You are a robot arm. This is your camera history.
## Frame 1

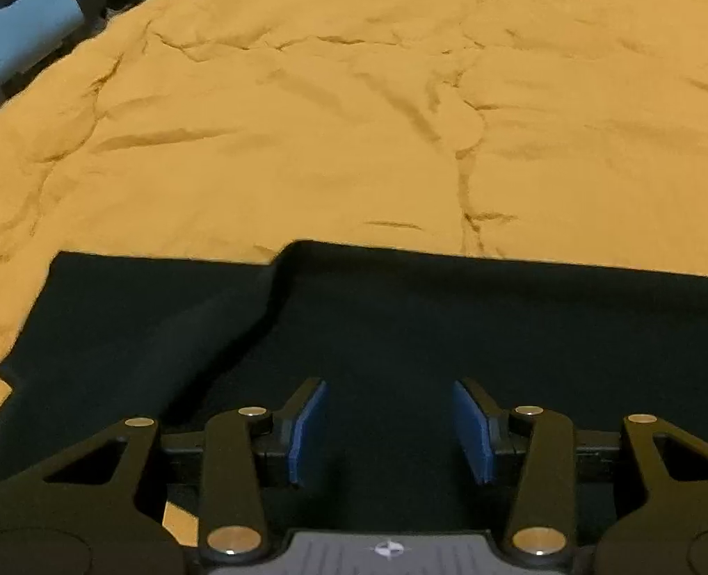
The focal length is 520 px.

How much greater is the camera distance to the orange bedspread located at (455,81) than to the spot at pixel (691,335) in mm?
186 mm.
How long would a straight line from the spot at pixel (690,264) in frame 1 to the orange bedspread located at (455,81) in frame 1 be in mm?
238 mm.
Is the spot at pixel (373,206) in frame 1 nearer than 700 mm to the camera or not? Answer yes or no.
Yes.
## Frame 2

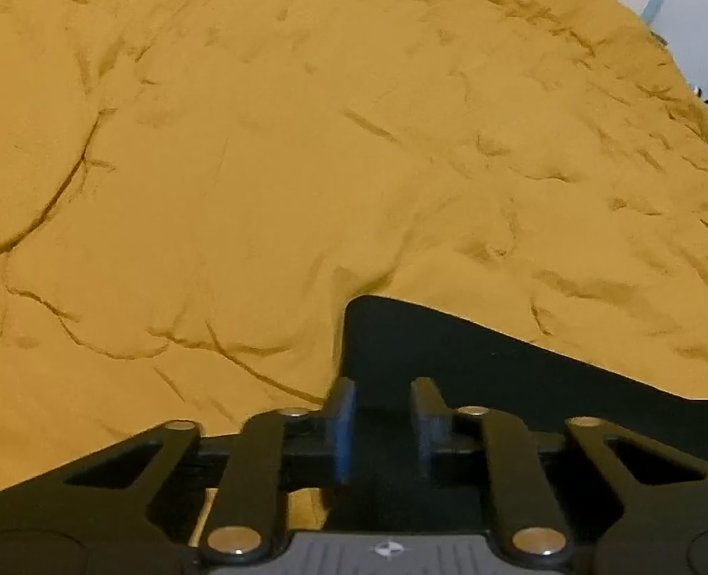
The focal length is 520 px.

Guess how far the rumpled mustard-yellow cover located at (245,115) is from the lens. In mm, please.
405 mm.
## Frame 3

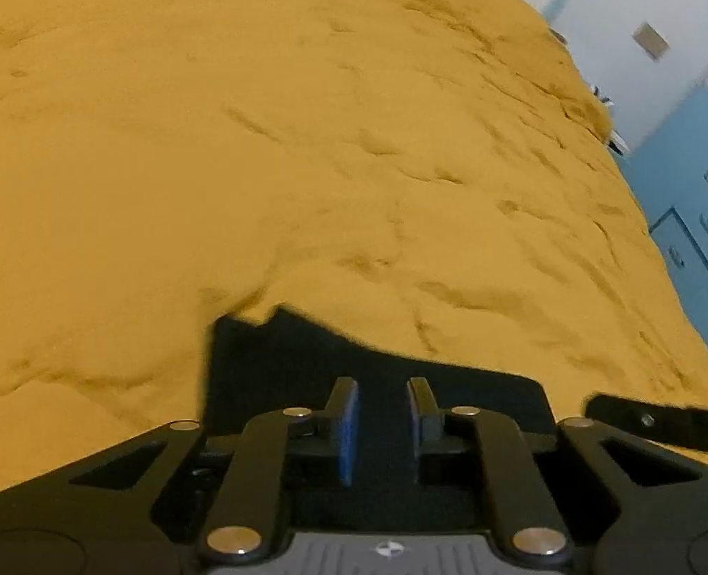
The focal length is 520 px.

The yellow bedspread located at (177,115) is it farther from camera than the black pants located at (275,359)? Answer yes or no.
Yes.
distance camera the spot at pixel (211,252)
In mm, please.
313 mm.
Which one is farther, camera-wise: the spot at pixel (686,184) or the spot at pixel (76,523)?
The spot at pixel (686,184).
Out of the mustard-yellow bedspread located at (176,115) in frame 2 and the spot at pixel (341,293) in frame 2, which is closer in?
The spot at pixel (341,293) in frame 2.
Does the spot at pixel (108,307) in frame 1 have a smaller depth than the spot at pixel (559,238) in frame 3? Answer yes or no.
Yes.
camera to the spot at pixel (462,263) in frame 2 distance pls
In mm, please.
387 mm.
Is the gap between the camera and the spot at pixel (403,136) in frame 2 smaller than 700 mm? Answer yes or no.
Yes.
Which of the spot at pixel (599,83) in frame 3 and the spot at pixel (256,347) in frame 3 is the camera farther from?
The spot at pixel (599,83) in frame 3.
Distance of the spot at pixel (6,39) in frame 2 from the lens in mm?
343 mm.
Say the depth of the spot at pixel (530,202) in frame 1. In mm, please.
292 mm.
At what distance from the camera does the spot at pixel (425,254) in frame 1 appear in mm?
257 mm.
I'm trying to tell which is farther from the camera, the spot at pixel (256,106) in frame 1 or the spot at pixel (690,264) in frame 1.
The spot at pixel (256,106) in frame 1.
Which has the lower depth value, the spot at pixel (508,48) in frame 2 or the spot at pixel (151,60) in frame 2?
The spot at pixel (151,60) in frame 2.
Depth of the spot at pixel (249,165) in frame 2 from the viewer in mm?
366 mm.
